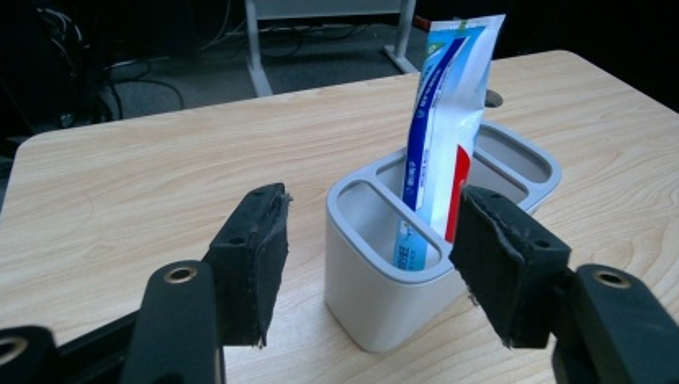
Estimate the camera's range to the holder at [383, 296]. Use mm. 184
does the toothpaste tube at [444, 149] sit closer to the lens than the spot at [223, 250] does
Write 1 for yes and 0 for no. 0
Is the spot at [25, 129] more in the foreground than the spot at [494, 301]? Write 1 for yes and 0 for no. 0
